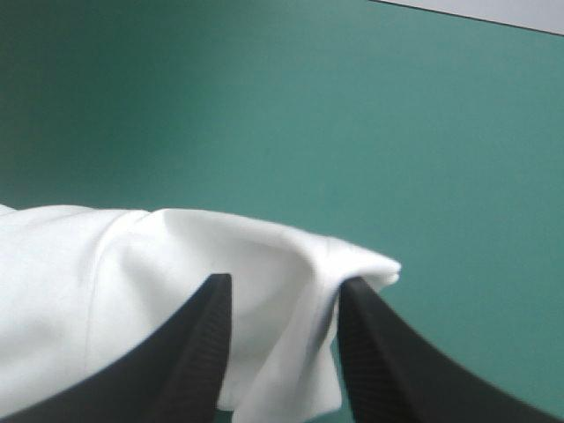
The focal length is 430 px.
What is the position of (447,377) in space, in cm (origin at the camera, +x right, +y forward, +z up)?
(2.7, 7.2, -3.1)

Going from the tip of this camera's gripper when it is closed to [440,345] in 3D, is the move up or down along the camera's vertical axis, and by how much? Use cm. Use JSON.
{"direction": "down", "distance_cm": 5.2}

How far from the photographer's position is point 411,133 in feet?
0.962

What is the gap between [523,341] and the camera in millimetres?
244

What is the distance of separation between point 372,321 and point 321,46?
262 mm

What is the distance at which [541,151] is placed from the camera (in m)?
0.296

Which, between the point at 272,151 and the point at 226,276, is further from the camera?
the point at 272,151

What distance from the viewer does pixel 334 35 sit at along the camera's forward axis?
12.69 inches

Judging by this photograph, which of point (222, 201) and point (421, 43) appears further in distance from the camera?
point (421, 43)

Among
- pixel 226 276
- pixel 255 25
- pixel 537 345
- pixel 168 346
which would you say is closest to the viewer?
pixel 168 346

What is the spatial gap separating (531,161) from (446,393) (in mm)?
270

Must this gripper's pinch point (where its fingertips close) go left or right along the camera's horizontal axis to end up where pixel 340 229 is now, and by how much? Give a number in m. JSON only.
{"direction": "right", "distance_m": 0.035}

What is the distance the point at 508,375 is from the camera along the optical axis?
23.6 centimetres

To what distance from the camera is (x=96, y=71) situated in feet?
0.961

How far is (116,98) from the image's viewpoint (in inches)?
11.26

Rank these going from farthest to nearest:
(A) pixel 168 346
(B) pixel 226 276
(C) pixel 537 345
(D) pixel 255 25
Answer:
(D) pixel 255 25
(C) pixel 537 345
(B) pixel 226 276
(A) pixel 168 346

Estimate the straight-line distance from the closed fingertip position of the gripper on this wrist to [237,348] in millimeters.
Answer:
79

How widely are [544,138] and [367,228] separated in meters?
0.145

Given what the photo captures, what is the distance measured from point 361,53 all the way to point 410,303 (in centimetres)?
17.9

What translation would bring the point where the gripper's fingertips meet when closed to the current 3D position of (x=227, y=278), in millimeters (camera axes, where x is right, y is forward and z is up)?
(-15, -7, 9)

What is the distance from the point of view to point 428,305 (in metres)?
0.247

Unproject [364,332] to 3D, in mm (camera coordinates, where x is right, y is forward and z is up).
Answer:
(18, 93, -30)

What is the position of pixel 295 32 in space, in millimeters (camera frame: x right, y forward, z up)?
(11, 321, 117)

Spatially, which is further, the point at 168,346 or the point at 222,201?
the point at 222,201

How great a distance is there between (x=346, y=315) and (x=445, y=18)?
30.3cm

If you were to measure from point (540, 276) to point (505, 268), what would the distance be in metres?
0.021

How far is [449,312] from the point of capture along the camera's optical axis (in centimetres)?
24.7
